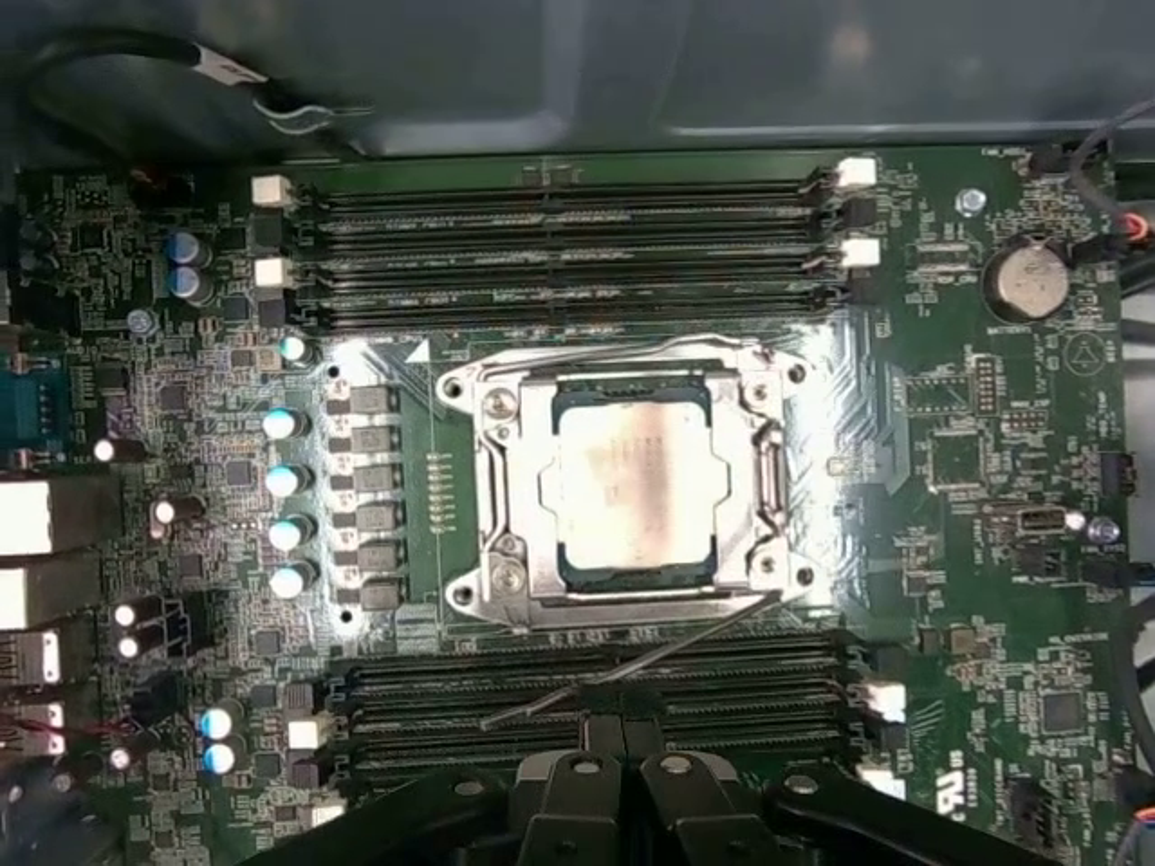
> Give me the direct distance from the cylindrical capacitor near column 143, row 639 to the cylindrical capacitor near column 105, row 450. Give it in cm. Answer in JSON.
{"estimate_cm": 5}
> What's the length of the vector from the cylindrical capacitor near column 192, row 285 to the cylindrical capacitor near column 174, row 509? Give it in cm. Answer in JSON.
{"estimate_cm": 6}
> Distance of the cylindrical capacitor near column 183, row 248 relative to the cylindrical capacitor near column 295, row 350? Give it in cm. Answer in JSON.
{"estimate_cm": 4}
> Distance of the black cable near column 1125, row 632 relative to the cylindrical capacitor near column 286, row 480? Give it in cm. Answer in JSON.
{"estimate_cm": 23}
